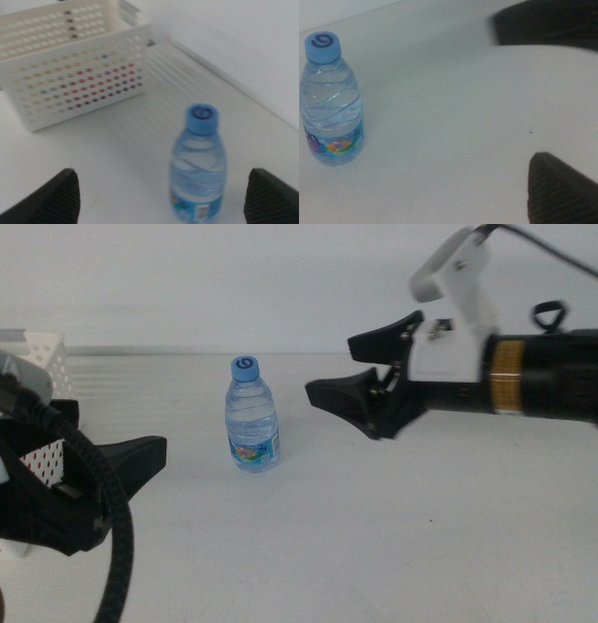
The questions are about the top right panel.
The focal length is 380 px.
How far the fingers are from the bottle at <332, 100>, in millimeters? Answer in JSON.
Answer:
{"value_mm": 270}
